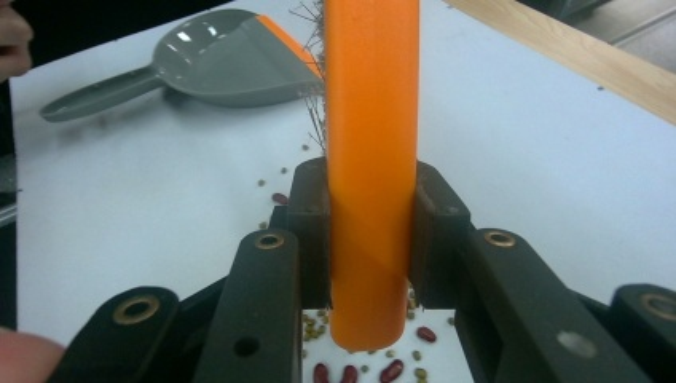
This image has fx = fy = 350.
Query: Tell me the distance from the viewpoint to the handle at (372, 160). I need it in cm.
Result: 7.3 centimeters.
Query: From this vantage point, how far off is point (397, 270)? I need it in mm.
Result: 84 millimeters.
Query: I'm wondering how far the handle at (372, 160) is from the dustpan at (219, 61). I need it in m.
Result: 0.373 meters.
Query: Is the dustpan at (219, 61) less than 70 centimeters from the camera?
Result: Yes.
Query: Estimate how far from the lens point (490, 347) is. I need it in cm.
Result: 6.3 centimeters.
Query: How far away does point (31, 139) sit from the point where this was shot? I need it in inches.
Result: 13.4 inches.
